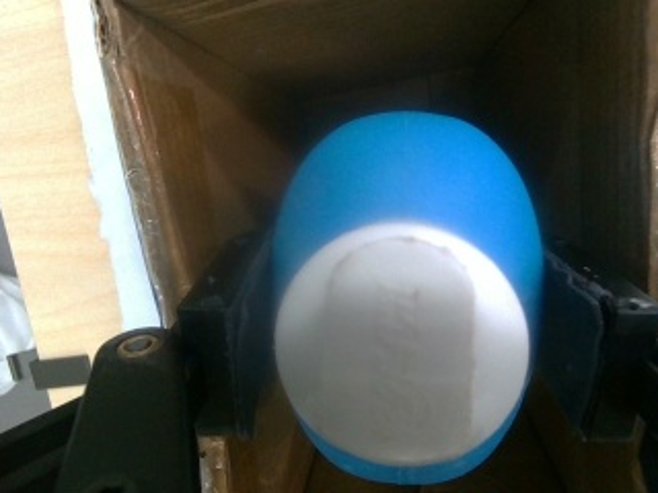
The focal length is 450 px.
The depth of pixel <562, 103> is 114 millimetres.
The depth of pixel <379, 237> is 70 millimetres.
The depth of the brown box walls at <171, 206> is 95 millimetres.
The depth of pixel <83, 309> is 310 millimetres.
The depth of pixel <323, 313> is 73 millimetres.
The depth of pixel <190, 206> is 98 millimetres.
